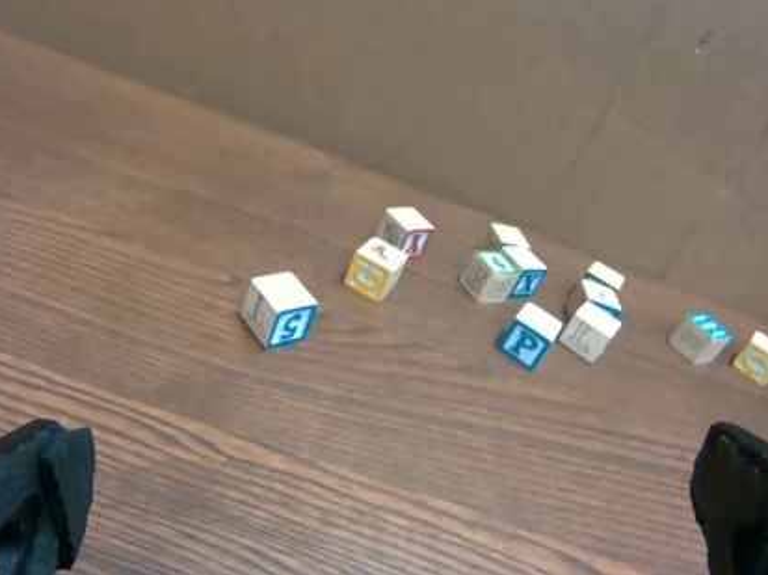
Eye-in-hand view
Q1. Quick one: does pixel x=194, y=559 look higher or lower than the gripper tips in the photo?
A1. lower

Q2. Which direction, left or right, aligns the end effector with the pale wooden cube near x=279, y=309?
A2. left

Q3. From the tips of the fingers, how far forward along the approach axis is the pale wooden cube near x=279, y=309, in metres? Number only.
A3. 0.218

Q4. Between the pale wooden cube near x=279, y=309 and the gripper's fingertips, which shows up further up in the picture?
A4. the pale wooden cube near x=279, y=309

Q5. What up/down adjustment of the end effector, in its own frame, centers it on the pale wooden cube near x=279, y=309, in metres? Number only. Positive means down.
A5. 0.111

